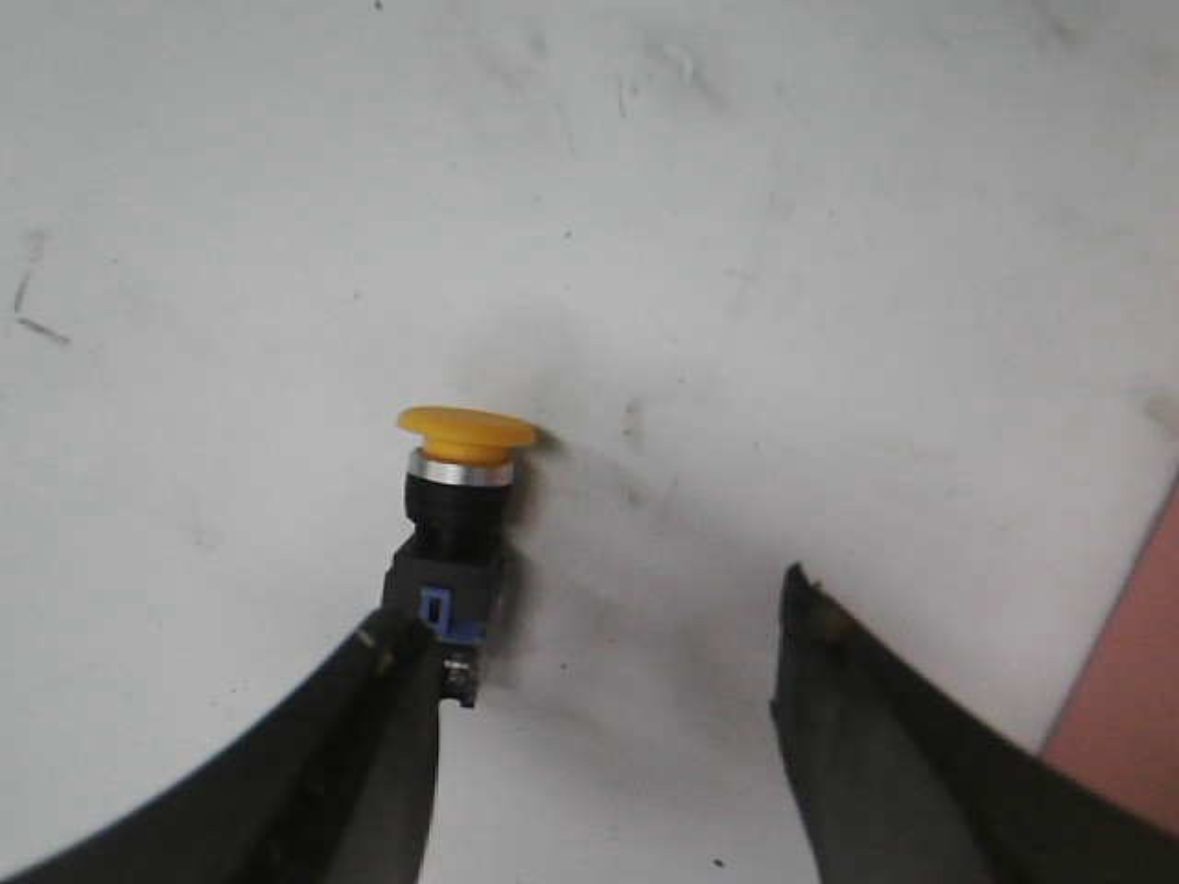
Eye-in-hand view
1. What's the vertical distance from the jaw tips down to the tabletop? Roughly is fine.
around 16 cm
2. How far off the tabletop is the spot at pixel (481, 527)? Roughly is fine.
around 3 cm
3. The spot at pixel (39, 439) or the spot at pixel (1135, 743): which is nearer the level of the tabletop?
the spot at pixel (39, 439)
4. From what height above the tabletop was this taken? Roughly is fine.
around 27 cm
